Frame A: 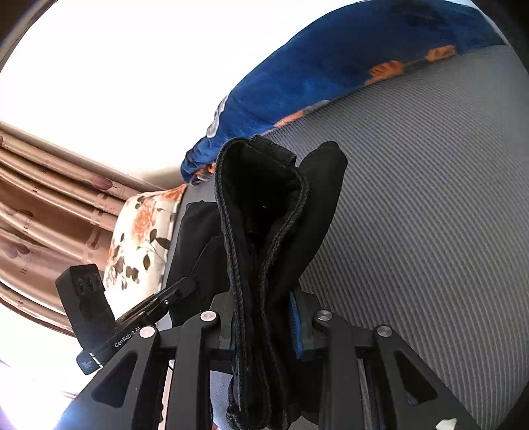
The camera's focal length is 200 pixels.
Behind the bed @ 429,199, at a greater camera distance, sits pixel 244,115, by 19.0 cm.
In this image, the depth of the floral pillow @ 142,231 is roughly 66.5 cm.
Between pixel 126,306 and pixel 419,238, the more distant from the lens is pixel 126,306.
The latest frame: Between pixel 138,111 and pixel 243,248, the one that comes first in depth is pixel 243,248.
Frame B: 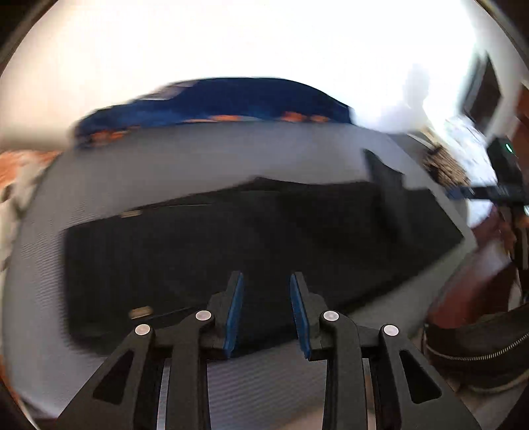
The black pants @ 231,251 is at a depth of 23.1 cm.
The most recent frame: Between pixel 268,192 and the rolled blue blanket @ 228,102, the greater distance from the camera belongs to the rolled blue blanket @ 228,102.
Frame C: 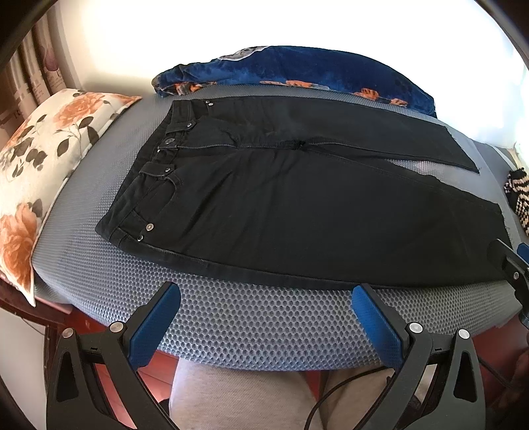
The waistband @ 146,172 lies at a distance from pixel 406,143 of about 50.8 cm.
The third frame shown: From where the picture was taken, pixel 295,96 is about 41.6 cm away.
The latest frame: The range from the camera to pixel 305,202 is 24.2 cm.
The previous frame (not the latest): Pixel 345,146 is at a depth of 49.0 cm.
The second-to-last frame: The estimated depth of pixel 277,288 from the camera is 21.4 cm.
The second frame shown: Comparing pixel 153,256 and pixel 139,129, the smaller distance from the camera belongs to pixel 153,256.
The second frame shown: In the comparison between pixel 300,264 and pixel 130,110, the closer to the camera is pixel 300,264.
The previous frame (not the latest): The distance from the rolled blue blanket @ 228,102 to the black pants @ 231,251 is 39.2 cm.
